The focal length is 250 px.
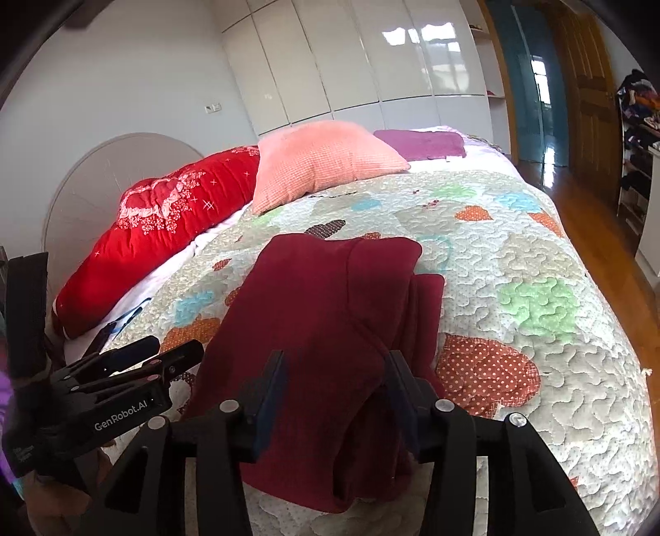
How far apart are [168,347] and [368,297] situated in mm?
289

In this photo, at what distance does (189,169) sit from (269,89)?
61.50 inches

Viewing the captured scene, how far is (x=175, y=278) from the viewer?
48.7 cm

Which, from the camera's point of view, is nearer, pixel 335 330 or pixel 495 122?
pixel 335 330

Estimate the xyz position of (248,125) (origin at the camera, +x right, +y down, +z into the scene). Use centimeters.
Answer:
(-75.6, -155.6, 190.4)

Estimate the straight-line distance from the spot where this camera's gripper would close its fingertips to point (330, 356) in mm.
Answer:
86

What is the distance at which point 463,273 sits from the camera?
265 mm

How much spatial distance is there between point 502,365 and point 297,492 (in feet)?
0.59

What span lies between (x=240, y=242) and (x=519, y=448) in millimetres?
581

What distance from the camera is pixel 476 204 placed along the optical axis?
0.37 meters

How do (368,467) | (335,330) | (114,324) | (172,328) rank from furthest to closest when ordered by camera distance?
(114,324) → (172,328) → (335,330) → (368,467)

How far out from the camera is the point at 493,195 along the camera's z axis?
15.13 inches

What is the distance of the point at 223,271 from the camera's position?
450 mm

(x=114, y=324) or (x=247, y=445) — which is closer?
(x=247, y=445)

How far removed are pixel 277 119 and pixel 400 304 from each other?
2.27m

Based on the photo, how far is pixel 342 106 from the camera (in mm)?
1613

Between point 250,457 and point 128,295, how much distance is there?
71.8cm

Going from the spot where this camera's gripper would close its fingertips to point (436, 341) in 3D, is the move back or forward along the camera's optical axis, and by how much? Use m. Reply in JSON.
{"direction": "forward", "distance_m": 0.074}

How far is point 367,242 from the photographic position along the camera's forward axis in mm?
321

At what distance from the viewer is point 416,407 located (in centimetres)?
7.4

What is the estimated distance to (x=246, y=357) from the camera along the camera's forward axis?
0.24 m

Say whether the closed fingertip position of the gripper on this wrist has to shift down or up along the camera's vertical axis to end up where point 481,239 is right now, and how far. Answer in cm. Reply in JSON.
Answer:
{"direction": "up", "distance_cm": 11.1}

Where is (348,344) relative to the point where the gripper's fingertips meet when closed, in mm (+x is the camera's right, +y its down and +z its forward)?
(15, 7, 89)

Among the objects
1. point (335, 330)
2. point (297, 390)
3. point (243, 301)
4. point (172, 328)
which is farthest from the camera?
point (172, 328)

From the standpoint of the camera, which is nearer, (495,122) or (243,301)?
(243,301)

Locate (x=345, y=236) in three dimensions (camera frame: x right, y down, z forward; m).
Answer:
(0.025, -0.095, 0.410)

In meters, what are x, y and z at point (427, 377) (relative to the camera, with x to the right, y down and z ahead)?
(0.073, 0.063, 0.176)
